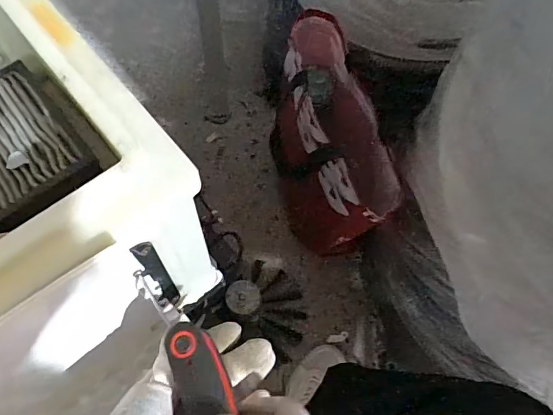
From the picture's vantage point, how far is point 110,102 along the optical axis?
0.312 metres

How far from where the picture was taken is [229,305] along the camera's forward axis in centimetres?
71.7

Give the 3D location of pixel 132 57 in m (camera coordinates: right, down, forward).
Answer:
(-0.388, -0.403, 1.177)

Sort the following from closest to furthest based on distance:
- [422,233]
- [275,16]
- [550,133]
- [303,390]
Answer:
[550,133]
[422,233]
[303,390]
[275,16]

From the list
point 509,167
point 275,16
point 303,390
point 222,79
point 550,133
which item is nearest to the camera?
point 550,133

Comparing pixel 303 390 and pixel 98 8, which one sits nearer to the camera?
pixel 303 390

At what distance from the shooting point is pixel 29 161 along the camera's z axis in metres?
0.484

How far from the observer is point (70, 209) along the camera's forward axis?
0.275 metres

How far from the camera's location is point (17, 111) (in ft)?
1.676

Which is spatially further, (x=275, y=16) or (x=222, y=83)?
(x=222, y=83)

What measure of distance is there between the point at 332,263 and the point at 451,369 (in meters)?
0.290

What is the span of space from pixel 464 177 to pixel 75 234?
0.442 metres

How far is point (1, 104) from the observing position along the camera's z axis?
0.515m

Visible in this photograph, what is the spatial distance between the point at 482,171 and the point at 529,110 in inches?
3.50

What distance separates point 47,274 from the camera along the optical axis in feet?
0.860

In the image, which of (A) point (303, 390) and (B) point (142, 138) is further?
(A) point (303, 390)

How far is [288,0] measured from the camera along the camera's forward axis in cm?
92.9

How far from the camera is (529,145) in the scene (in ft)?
1.479

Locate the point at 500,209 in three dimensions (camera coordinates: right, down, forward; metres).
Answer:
(0.243, 0.002, 0.500)

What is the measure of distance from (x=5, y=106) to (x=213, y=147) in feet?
1.935

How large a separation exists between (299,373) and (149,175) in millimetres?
580

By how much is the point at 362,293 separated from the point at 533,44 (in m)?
0.530

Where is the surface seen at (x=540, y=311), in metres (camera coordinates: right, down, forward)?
(0.272, 0.108, 0.472)
